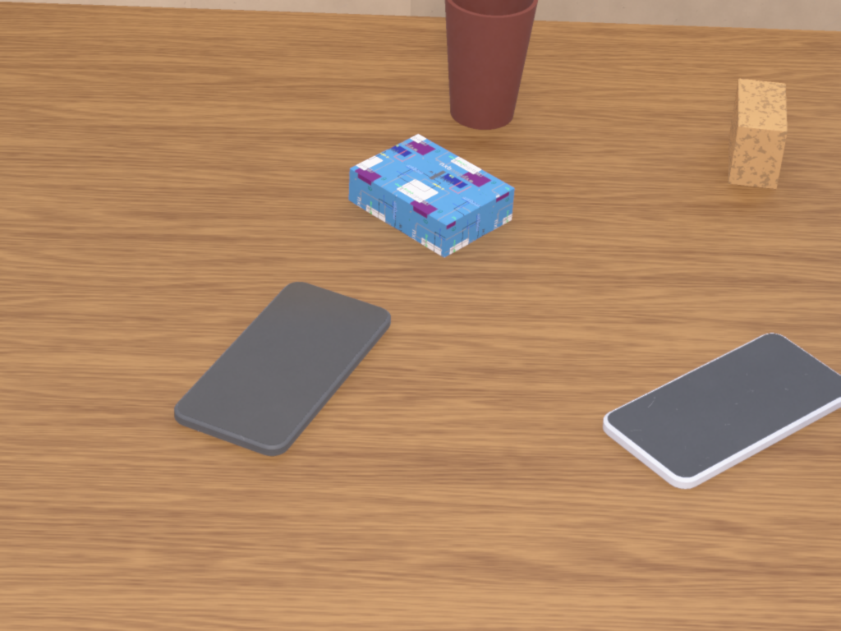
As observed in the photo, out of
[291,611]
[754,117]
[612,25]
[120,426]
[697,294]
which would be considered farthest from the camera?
[612,25]

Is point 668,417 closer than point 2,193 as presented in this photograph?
Yes

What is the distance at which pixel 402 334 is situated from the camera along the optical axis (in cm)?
125.7

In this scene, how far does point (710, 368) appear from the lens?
4.043ft

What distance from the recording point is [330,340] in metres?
1.235

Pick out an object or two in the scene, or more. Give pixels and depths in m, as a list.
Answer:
- box (431,195): 1.336 m
- cup (486,58): 1.415 m

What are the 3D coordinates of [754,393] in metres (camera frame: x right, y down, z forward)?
(0.203, 0.047, 1.215)

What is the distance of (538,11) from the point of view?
1660mm

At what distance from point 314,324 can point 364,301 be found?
4.9cm

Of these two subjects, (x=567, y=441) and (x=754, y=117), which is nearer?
(x=567, y=441)

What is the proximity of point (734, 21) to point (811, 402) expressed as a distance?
0.547 meters

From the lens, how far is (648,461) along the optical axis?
116.4cm

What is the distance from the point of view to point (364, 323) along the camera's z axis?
4.104ft

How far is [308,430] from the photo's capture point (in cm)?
117.9

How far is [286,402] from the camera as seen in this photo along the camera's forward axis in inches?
46.67

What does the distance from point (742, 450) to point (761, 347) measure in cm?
10.2

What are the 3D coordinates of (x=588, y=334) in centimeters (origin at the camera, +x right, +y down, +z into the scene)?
(10.6, 1.2, 126.7)

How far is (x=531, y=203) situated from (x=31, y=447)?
40.9cm
